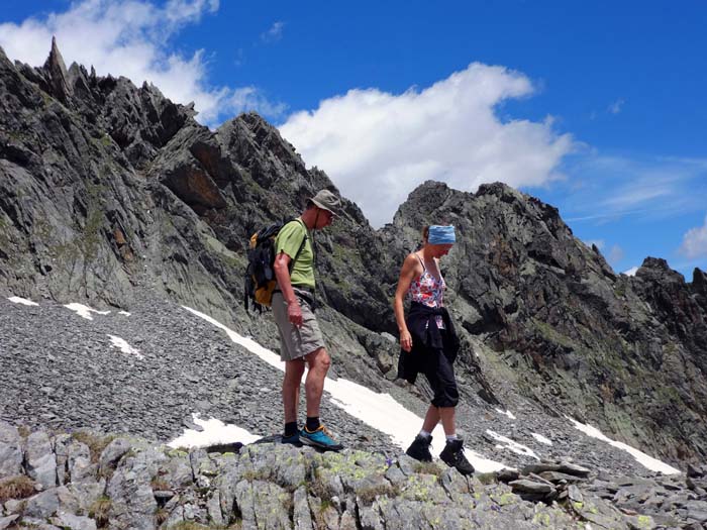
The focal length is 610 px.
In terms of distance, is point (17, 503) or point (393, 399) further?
point (393, 399)

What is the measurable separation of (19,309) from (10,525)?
30.0 metres

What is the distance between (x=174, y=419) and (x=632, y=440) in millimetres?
66604

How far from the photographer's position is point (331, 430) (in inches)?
1177

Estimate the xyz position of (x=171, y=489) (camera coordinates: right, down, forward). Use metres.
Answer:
(-2.63, 3.24, 8.74)

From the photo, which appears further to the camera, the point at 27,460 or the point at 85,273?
the point at 85,273

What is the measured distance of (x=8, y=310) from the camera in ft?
109

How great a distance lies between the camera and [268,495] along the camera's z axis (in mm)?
8422

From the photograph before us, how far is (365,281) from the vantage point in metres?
64.2

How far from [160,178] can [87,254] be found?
14726 millimetres

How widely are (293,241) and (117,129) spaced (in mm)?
57267

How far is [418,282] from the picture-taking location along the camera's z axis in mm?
9539

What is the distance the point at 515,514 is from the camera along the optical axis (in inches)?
319

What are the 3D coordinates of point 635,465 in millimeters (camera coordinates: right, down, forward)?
(26361, 18769, 56562)

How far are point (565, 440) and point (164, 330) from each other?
40311 mm

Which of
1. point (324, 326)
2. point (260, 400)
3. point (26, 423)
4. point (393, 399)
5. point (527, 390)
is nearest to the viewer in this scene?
point (26, 423)

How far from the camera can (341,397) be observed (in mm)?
39188

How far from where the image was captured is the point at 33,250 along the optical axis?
40.7 meters

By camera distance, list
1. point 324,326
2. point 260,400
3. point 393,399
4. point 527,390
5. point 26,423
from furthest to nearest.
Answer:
1. point 527,390
2. point 324,326
3. point 393,399
4. point 260,400
5. point 26,423

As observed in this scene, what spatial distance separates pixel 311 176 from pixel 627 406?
1987 inches

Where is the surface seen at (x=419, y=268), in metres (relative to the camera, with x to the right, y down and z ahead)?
(1.04, 0.05, 9.53)

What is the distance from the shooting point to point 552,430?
61.7m

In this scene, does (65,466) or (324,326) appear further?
(324,326)
